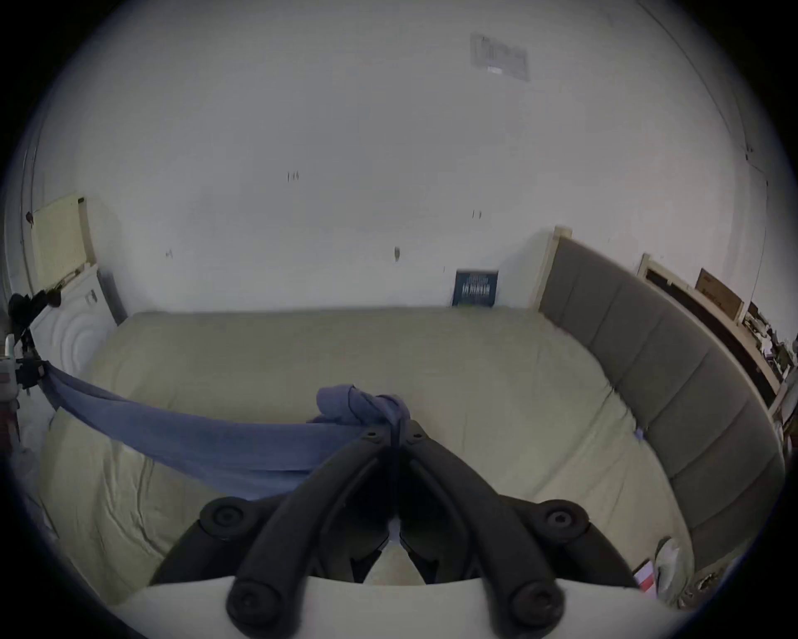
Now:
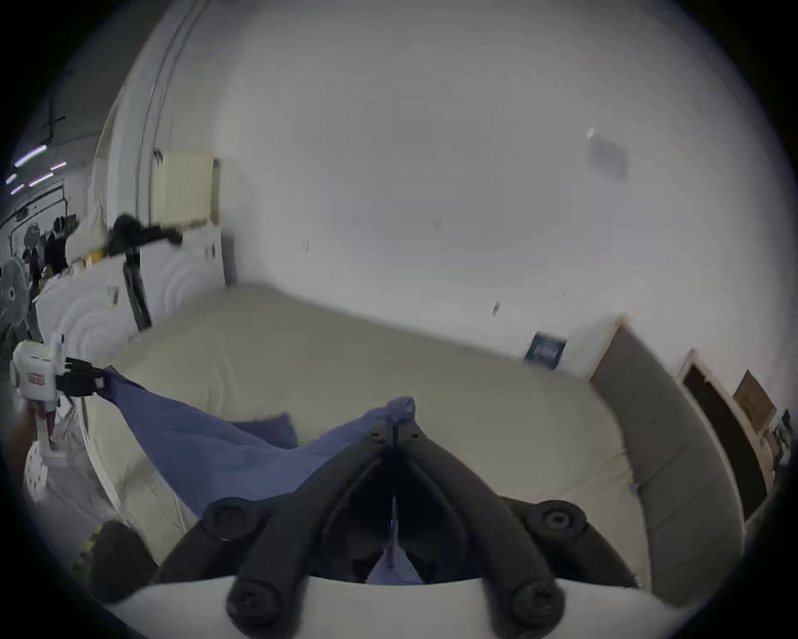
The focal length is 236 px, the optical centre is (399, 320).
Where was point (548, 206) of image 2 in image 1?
[432, 113]
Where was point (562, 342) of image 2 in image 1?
[493, 274]
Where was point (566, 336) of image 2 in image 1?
[495, 266]
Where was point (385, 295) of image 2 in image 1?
[262, 278]
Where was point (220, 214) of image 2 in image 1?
[96, 253]
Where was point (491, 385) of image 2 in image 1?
[412, 353]
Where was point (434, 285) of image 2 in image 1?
[311, 248]
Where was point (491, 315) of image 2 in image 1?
[395, 264]
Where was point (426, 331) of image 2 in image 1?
[322, 306]
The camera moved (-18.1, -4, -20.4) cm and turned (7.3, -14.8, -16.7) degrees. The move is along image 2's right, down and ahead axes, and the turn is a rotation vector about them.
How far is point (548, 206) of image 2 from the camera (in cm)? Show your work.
Same point in image 1: (432, 113)
Lens distortion: too large to triangulate
Depth ~ 74.6 cm
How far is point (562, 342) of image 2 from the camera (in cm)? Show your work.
Same point in image 1: (493, 274)
Lens distortion: too large to triangulate
Depth ~ 93.6 cm
